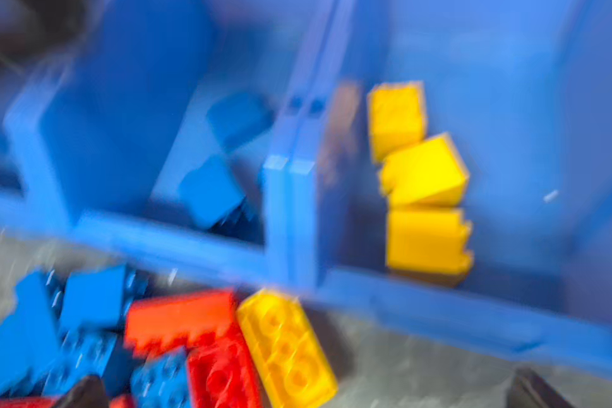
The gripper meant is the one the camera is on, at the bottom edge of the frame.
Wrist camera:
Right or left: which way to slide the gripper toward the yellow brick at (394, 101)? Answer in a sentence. Pretty sure it's right.
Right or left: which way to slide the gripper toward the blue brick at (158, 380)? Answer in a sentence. Pretty sure it's left.
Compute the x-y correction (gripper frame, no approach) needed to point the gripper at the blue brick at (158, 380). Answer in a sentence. It's 8.2 centimetres to the left and 12.3 centimetres down in the gripper's frame.
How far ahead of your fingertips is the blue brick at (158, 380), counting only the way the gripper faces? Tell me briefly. 10.0 centimetres from the fingertips.
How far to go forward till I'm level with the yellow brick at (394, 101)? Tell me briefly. Approximately 19.8 centimetres.
